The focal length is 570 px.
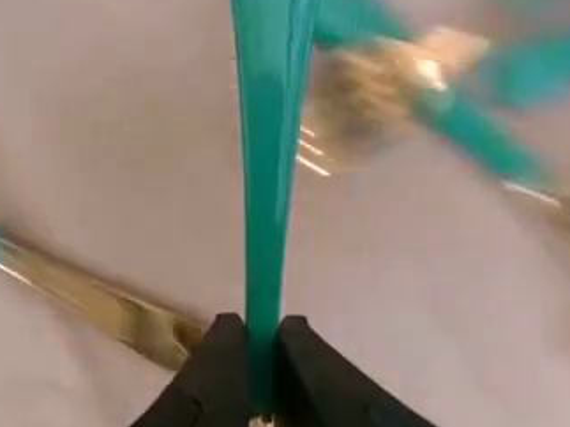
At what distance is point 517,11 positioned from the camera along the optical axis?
0.177m

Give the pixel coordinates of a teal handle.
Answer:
(274, 113)

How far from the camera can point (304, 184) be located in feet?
0.580

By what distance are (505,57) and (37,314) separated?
0.161m

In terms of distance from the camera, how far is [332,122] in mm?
174

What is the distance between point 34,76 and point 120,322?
7.9 cm

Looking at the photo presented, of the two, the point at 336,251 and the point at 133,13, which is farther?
the point at 336,251

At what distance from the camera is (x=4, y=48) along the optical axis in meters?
0.155

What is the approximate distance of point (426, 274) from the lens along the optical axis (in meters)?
0.188

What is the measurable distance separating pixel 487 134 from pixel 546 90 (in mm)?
21

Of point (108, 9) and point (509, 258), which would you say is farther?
point (509, 258)

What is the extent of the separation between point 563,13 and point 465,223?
66mm

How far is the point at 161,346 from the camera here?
17.8cm

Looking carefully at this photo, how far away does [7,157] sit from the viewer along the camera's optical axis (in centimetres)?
16.1

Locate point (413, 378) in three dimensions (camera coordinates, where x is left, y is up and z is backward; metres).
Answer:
(-0.042, -0.055, -0.195)

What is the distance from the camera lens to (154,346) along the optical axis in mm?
178

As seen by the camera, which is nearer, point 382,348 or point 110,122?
point 110,122

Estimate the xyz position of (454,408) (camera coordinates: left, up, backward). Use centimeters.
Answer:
(-5.6, -6.6, -19.9)
